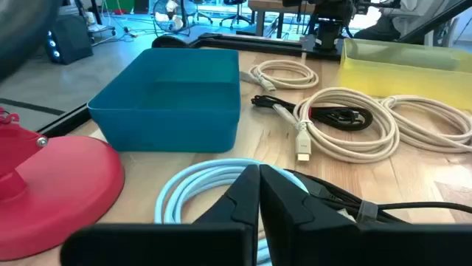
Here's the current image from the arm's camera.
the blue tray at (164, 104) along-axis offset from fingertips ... 0.320 m.
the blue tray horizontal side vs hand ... Left.
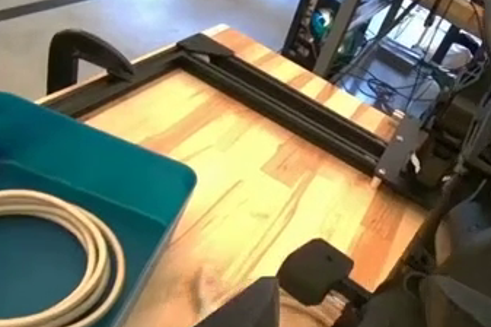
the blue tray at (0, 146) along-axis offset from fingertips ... 0.306 m.
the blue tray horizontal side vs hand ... Left.
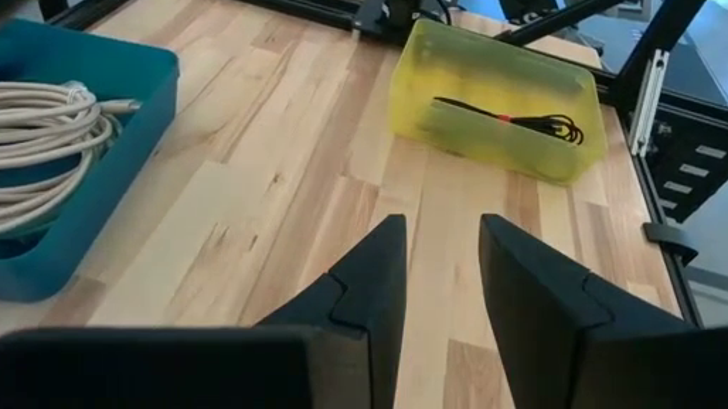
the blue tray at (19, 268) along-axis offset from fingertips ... 0.149 m.
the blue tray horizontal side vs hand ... Left.
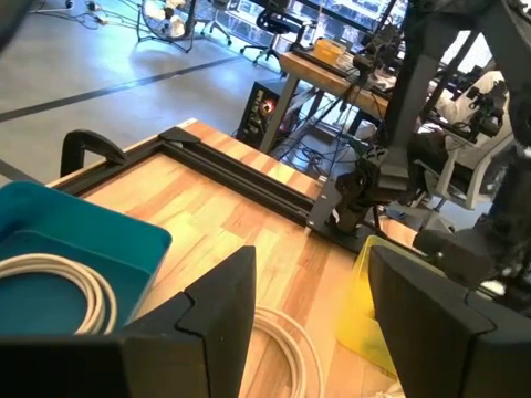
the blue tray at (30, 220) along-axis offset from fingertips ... 0.287 m.
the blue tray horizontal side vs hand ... Left.
